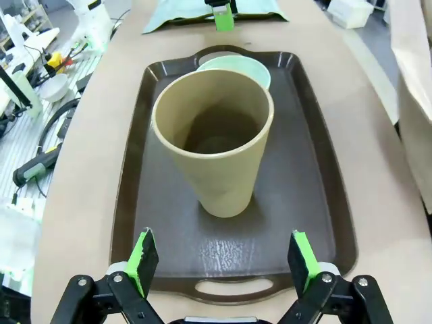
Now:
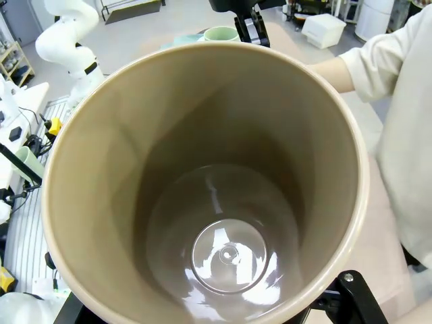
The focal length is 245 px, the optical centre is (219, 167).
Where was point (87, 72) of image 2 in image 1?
[90, 8]
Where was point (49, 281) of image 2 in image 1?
[11, 198]
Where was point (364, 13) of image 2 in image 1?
[392, 0]
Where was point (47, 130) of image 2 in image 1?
[46, 62]
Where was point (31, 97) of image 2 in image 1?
[41, 41]
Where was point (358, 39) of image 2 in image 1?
[385, 26]
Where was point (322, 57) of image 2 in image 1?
[347, 36]
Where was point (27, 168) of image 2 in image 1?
[15, 85]
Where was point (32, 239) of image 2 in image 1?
[11, 162]
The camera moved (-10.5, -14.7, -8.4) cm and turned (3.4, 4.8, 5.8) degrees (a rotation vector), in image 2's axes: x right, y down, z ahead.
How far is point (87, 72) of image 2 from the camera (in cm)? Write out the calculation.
In image 1: (90, 8)
Lens distortion: too large to triangulate
Depth by eye ≈ 73.1 cm
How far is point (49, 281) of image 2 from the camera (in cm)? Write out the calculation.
In image 1: (11, 198)
Lens distortion: too large to triangulate
Depth by eye ≈ 49.5 cm
